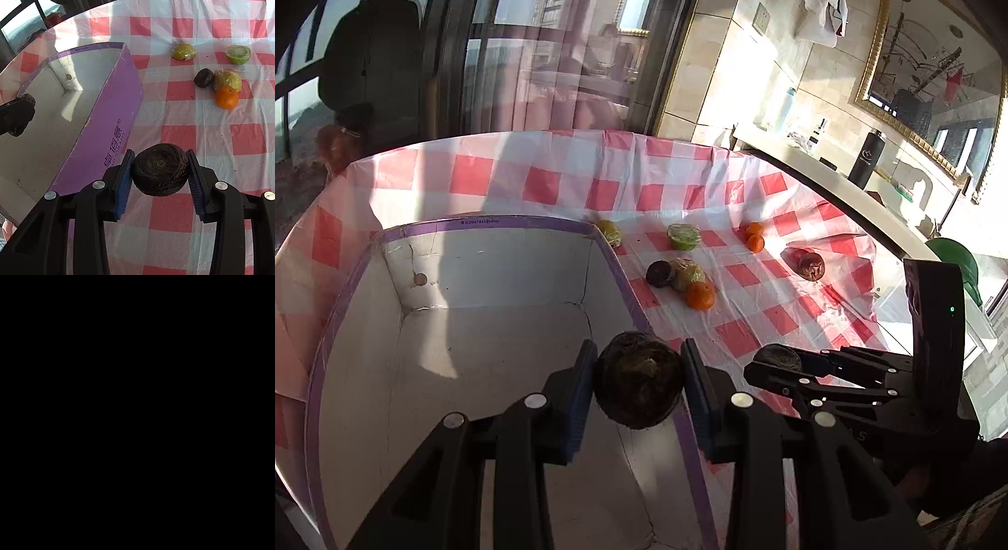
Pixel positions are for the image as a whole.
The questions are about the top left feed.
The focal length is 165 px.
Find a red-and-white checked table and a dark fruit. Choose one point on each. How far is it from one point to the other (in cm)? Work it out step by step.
Red-and-white checked table: at (252, 140), depth: about 22.8 cm
Dark fruit: at (204, 78), depth: about 29.9 cm
Difference in the image plane: about 12.6 cm
Depth difference = 29.9 - 22.8 = 7.1 cm
Distance = sqrt(difference in the image plane^2 + depth difference^2) = sqrt(12.6^2 + 7.1^2) = 14.5 cm
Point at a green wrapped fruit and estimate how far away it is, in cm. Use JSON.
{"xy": [230, 79], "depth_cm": 27.7}
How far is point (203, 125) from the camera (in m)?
0.27
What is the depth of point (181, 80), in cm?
34.2
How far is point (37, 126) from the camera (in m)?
0.32
